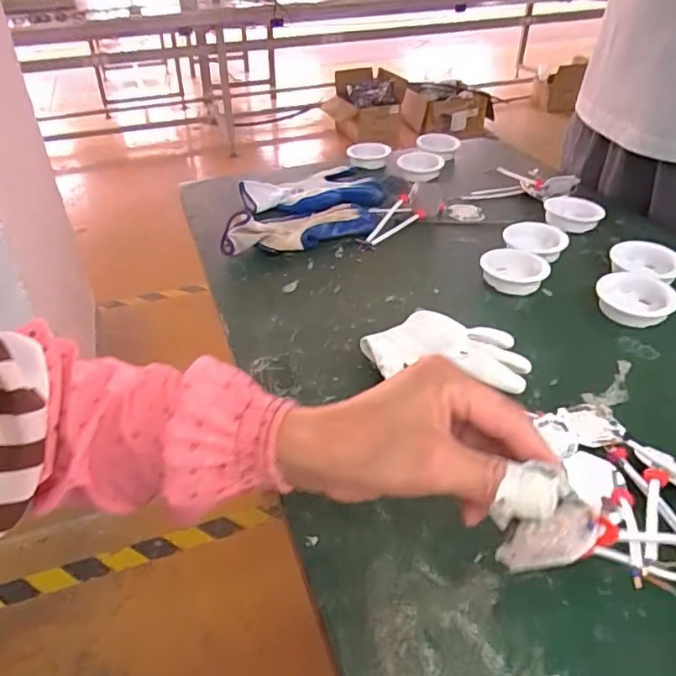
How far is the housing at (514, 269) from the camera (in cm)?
62.0
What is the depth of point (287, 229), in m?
0.678
